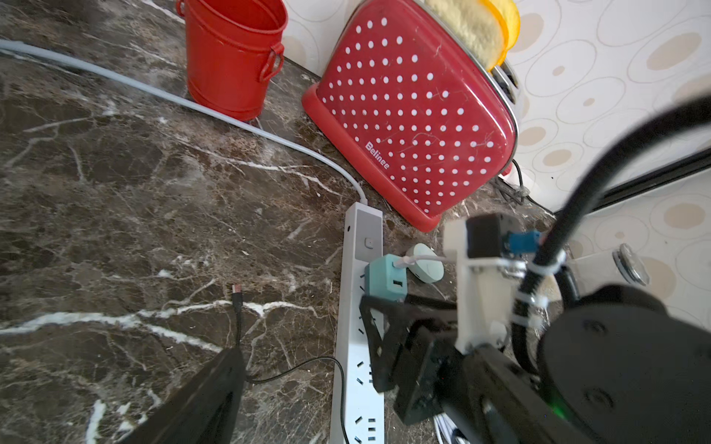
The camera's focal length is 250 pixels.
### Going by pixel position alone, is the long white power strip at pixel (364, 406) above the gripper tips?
No.

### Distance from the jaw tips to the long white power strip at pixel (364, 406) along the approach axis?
7.2 centimeters.

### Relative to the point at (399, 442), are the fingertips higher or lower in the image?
Higher.

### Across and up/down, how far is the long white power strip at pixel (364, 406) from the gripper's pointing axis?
1.1 centimeters to the right / 16.1 centimeters down.

